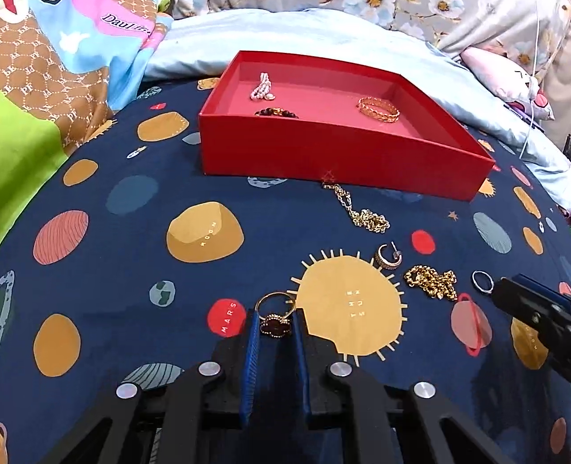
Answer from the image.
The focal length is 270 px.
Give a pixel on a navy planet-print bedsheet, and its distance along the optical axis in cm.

(106, 241), 14.5cm

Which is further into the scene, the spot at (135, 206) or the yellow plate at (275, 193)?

Can't see any yellow plate.

